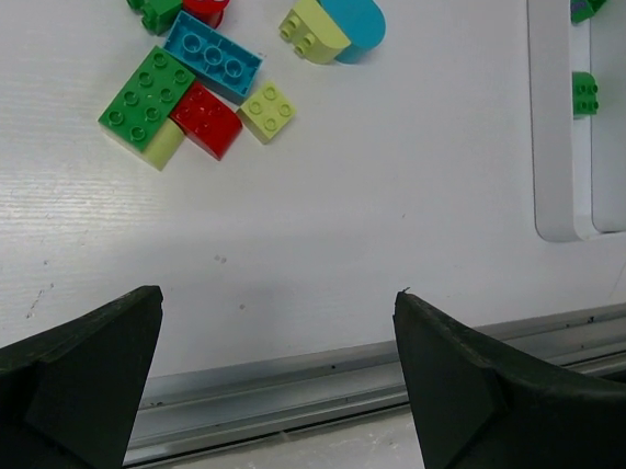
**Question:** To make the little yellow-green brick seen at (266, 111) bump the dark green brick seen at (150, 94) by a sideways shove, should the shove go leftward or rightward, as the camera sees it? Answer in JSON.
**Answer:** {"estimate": "leftward"}

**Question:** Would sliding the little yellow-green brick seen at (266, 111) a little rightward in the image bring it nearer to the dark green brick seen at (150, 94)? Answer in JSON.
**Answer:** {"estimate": "no"}

